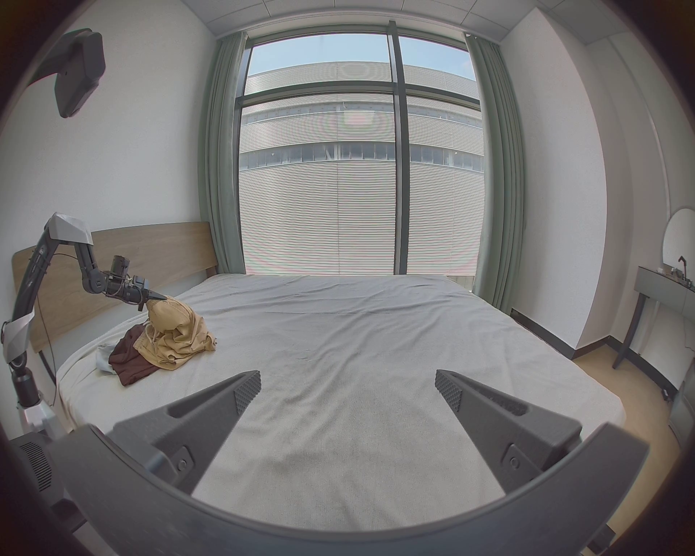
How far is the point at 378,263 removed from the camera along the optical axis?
1624 millimetres

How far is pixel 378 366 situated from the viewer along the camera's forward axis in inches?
19.37

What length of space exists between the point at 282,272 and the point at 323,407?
4.621ft

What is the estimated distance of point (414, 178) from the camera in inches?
52.63

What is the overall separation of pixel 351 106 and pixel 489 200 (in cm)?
140.9

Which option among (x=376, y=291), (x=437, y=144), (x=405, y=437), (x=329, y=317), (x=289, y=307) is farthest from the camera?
(x=437, y=144)

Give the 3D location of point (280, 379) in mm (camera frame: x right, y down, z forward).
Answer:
(-177, 271, 444)

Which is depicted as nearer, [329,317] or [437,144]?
[329,317]

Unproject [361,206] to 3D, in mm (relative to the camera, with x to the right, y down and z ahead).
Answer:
(117, -593, 1498)

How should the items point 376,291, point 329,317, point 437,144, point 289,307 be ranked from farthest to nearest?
1. point 437,144
2. point 376,291
3. point 289,307
4. point 329,317

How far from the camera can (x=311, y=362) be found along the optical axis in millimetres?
514

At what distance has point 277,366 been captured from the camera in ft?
1.616

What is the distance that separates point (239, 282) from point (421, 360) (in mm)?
1281

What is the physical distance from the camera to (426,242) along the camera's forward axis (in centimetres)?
146.0

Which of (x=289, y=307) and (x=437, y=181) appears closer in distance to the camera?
(x=289, y=307)

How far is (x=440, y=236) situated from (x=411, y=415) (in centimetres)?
144.0

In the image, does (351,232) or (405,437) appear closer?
(405,437)

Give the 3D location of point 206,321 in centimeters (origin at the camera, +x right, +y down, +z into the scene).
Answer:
(-62.8, 19.5, 70.6)

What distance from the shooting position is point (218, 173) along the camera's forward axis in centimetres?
121.4

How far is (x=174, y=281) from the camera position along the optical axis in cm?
99.5

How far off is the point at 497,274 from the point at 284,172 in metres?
2.041

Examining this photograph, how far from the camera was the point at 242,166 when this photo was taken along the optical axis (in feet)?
4.560

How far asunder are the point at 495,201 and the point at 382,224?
38.58 inches
